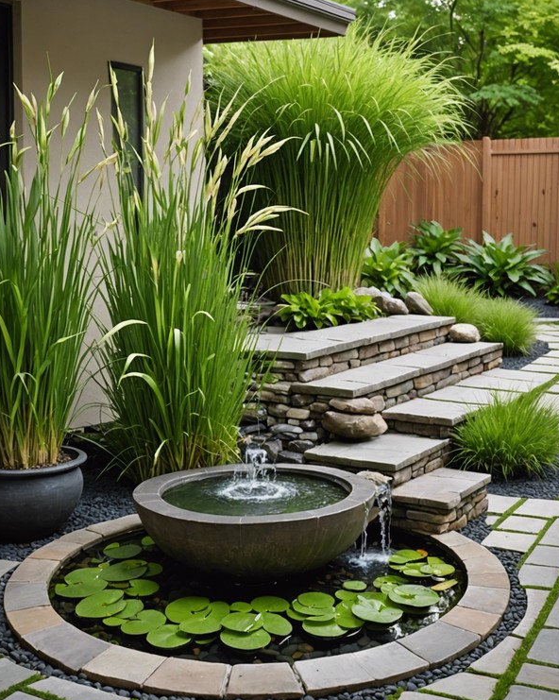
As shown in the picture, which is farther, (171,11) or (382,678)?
(171,11)

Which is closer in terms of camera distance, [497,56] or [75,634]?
[75,634]

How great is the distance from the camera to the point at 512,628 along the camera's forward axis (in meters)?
3.04

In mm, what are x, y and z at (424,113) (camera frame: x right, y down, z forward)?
(1053, -1716, 6572)

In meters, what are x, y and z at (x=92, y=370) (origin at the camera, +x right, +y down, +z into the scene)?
(-1.12, 0.12, 5.38)

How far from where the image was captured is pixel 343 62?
20.6ft

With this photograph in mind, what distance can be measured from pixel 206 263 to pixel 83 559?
138 cm

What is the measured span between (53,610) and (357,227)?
442 centimetres

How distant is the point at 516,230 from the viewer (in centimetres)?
1187

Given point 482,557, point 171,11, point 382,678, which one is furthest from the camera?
point 171,11

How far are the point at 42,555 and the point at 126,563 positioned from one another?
1.06ft

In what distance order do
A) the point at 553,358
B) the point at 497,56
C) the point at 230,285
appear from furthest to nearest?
the point at 497,56 → the point at 553,358 → the point at 230,285

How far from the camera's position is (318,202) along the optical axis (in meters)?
6.49

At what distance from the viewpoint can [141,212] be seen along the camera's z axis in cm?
392

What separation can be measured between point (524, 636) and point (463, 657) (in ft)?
0.82

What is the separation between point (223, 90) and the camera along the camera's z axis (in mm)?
6226

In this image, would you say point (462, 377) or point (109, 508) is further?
point (462, 377)

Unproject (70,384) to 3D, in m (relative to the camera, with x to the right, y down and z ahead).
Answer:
(-0.89, 0.14, 3.85)

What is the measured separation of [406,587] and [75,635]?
125 cm

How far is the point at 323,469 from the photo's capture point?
3.90m

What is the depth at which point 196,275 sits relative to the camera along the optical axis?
3978 mm

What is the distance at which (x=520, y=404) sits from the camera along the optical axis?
198 inches

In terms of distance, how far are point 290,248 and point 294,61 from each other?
1.31 m
